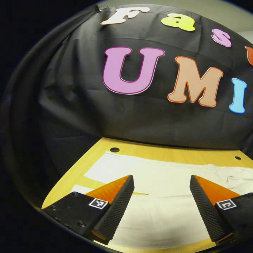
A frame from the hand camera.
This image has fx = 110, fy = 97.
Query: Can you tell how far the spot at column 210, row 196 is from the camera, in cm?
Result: 6.2 centimeters.
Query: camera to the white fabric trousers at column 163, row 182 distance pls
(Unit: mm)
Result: 349 millimeters.
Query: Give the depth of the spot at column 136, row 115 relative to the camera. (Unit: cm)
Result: 59.5 centimeters.
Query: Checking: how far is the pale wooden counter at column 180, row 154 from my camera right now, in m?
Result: 0.544 meters.
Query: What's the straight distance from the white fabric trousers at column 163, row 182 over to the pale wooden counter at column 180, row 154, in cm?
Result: 26.4 centimeters.
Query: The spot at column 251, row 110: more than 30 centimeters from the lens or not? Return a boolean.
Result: True
